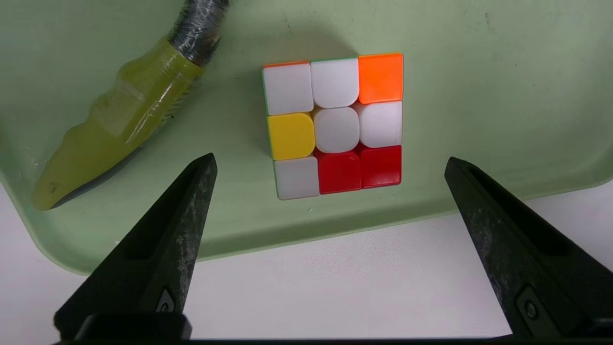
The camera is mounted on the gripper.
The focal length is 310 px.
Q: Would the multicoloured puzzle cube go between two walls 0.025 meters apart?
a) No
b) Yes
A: a
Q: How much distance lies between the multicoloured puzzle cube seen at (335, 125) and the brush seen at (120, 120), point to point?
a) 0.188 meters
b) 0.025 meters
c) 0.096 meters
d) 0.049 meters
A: c
